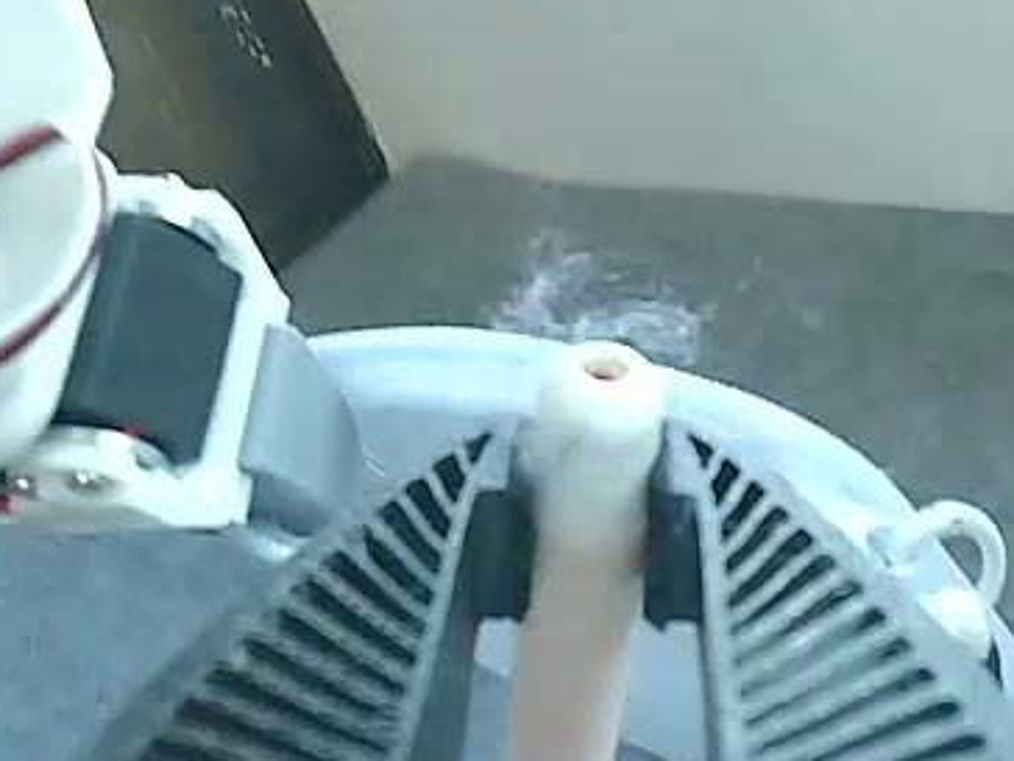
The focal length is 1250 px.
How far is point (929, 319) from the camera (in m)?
0.510
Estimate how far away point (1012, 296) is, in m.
0.503
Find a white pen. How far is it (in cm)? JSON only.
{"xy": [580, 505], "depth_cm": 12.4}
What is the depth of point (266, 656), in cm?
9.4
